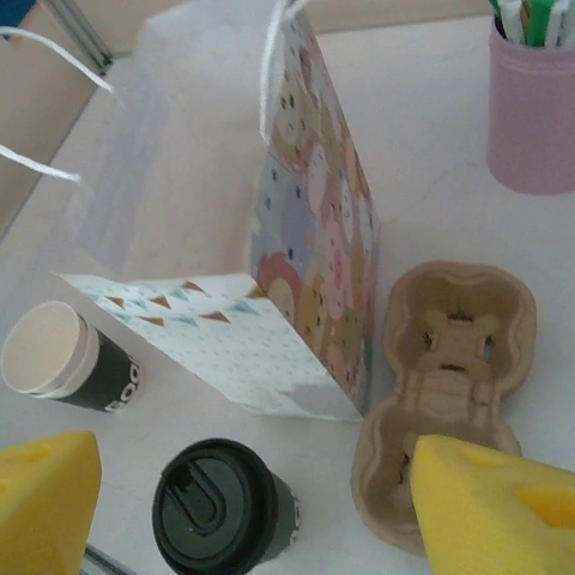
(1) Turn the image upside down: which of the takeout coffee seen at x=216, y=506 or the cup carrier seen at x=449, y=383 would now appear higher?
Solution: the takeout coffee
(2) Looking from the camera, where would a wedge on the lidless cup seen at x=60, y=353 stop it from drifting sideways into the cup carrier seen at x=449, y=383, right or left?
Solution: right
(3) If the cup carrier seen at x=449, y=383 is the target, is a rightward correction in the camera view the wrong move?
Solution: no
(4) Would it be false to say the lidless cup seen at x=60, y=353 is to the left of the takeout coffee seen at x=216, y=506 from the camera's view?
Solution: no
